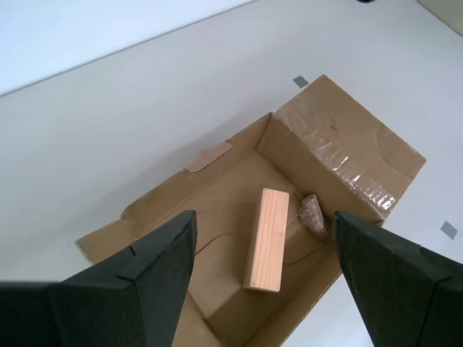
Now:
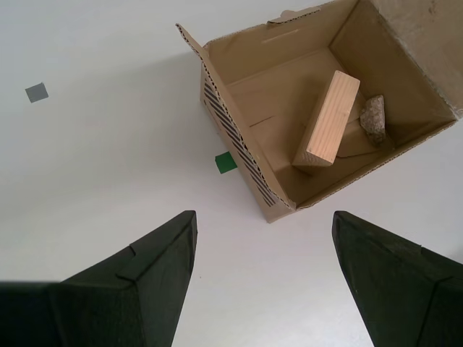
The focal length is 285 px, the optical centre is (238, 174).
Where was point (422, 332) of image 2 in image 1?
on the gripper
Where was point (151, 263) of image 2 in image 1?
on the gripper
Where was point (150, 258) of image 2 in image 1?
on the gripper
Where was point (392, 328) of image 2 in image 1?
on the gripper
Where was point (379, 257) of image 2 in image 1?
on the gripper
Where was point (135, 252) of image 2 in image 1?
on the gripper
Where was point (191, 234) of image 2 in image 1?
on the gripper
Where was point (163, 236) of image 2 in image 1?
on the gripper
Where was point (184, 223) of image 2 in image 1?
on the gripper
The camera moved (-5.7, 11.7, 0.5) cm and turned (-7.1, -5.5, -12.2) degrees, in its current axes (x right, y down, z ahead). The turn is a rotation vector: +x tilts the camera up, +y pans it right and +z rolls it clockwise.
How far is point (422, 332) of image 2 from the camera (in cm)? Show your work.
Same point in image 1: it moves with the camera, so can't triangulate
Depth by eye ≈ 6.0 cm
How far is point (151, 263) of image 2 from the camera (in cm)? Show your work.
Same point in image 1: it moves with the camera, so can't triangulate
Depth by eye ≈ 6.5 cm
